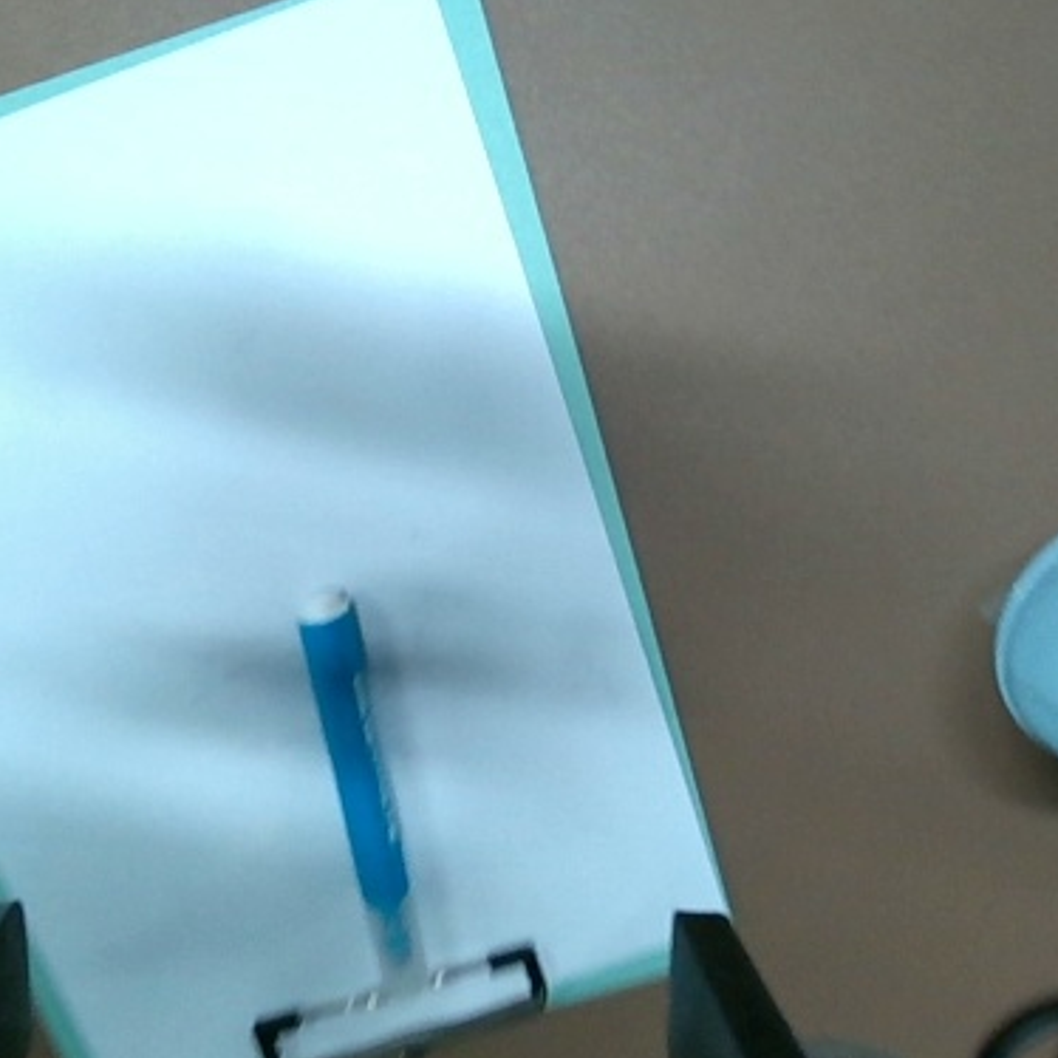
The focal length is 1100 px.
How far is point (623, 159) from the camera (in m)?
0.291
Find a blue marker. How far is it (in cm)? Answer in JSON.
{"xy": [357, 776], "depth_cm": 32.0}
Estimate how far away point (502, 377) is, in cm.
30.4
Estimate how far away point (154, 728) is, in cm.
32.8
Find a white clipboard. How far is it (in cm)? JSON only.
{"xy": [86, 422], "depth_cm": 30.4}
